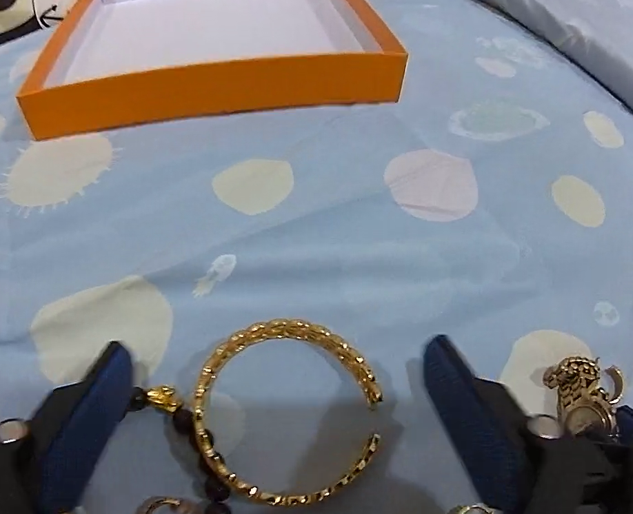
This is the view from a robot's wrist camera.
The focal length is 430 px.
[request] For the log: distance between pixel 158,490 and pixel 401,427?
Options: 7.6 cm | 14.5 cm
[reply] 7.6 cm
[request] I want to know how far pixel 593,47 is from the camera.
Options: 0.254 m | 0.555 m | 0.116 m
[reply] 0.254 m
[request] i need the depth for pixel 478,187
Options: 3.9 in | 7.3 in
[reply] 7.3 in
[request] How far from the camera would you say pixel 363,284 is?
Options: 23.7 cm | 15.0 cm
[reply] 15.0 cm
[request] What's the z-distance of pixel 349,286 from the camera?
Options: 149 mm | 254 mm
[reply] 149 mm
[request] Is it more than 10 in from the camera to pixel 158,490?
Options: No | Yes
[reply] No
